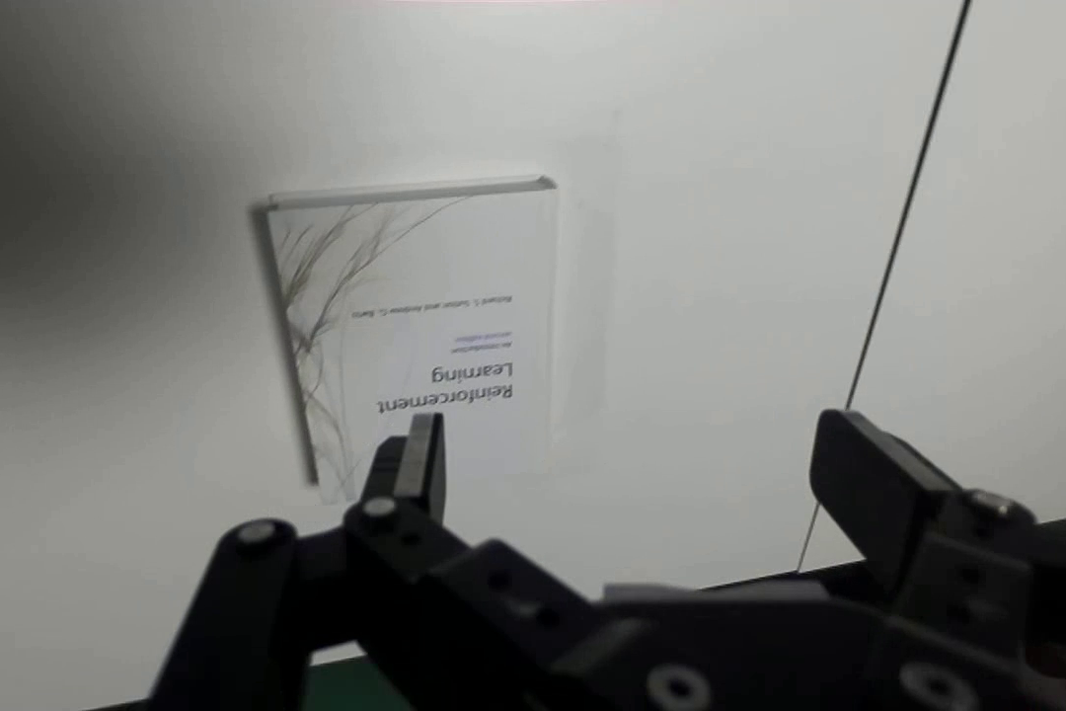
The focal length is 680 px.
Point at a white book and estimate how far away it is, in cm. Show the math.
Location: (410, 265)
Edges: (290, 349), (549, 331)
Span in pixels = √((549 - 290)² + (349 - 331)²) = 260 px
True span ≈ 17.9 cm
Distance from the camera = focal length · true span / span in pixels = 680 · 17.9 / 260 = 46.8 cm
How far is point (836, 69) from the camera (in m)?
0.480
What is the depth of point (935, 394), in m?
0.669
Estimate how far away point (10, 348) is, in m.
0.444
